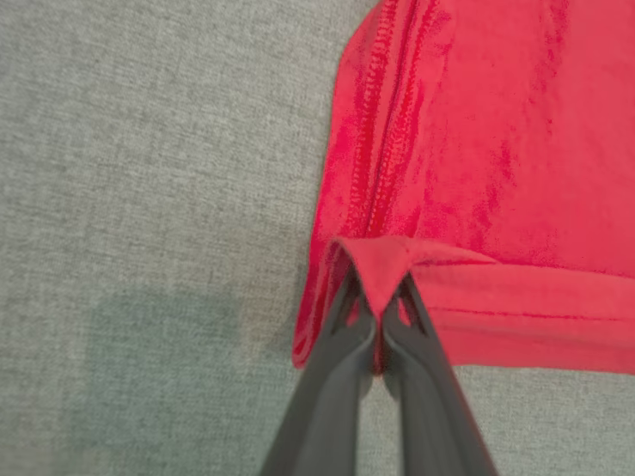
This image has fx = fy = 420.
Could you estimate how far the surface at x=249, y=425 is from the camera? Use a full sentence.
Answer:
In this image, the depth of the surface at x=249, y=425 is roughly 13.0 centimeters.
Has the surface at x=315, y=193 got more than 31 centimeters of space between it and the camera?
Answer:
No
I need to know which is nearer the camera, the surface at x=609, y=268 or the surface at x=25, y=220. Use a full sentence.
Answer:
Of the surface at x=609, y=268 and the surface at x=25, y=220, the lower depth value goes to the surface at x=25, y=220.
